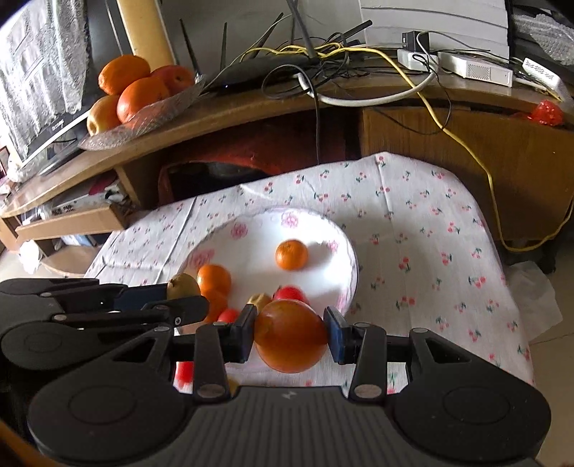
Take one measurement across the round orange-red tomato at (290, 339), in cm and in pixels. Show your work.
Physical size ≈ 3.7 cm
Edge pixels: (287, 298), (293, 373)
Size in the image = √((293 − 287)² + (373 − 298)²) = 75 px
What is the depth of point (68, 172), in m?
0.393
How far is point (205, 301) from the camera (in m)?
0.177
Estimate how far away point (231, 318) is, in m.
0.222
